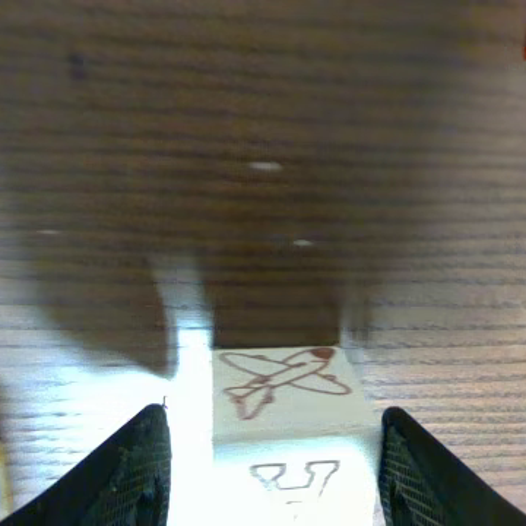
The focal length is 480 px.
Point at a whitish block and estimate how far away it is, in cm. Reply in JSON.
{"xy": [297, 428], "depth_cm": 8.2}
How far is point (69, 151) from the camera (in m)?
0.088
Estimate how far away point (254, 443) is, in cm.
8.1
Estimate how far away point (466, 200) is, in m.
0.102
